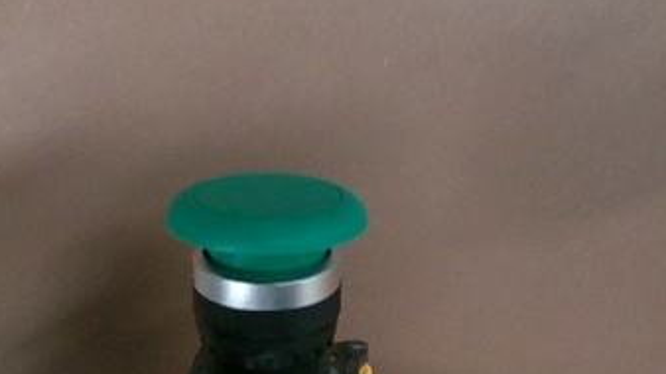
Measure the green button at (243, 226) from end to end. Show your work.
Physical size ≈ 3.7 cm
Endpoints: (168, 226), (365, 226)
Size in the image = 365 − 168 = 197 px
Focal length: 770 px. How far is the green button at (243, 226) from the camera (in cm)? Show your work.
Distance = focal length × physical size ÷ size in the image = 770 × 3.7 ÷ 197 = 14.5 cm
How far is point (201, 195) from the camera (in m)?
0.150
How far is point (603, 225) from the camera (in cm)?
30.7
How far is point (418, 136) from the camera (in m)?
0.302
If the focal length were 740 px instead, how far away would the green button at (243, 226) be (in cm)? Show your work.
Distance = focal length × physical size ÷ size in the image = 740 × 3.7 ÷ 197 = 13.9 cm
